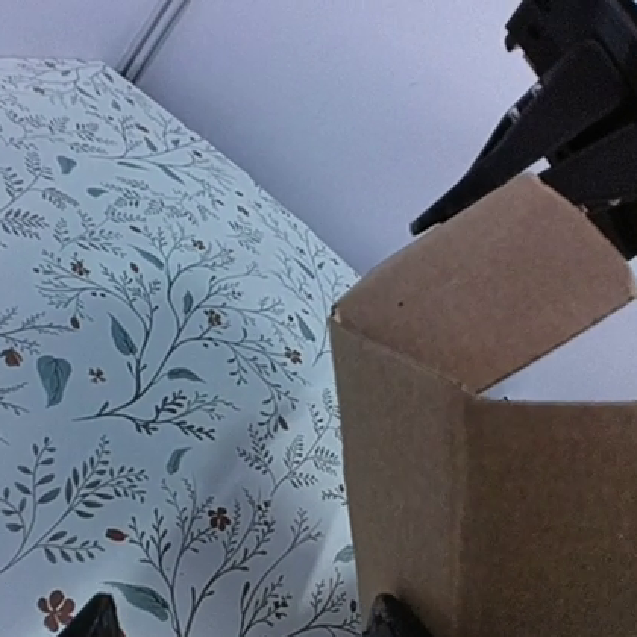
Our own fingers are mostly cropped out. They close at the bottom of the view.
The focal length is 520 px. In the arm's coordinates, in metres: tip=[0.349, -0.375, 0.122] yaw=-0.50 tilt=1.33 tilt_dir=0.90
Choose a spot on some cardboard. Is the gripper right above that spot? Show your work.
Cardboard: pixel (555, 537)
Going straight down, the gripper lands at: (244, 623)
Offset right in the image: about 0.011 m
Offset up in the image: about -0.006 m (measured in the arm's xy plane; from this camera angle, the point appears above the landing spot)
Image right, in the arm's axes = (cos(yaw), sin(yaw)) = (cos(-0.50), sin(-0.50)) = (0.878, -0.479)
Image up, in the arm's axes = (-sin(yaw), cos(yaw)) = (0.479, 0.878)
Move = offset right * image right + offset up * image up = 0.011 * (0.878, -0.479) + (-0.006) * (0.479, 0.878) = (0.007, -0.011) m
New position = tip + move = (0.349, -0.375) + (0.007, -0.011) = (0.356, -0.386) m
Distance to move = sqrt(0.007^2 + (-0.011)^2) = 0.013 m
Lined up (within 0.02 m)? 0.013 < 0.02, so yes
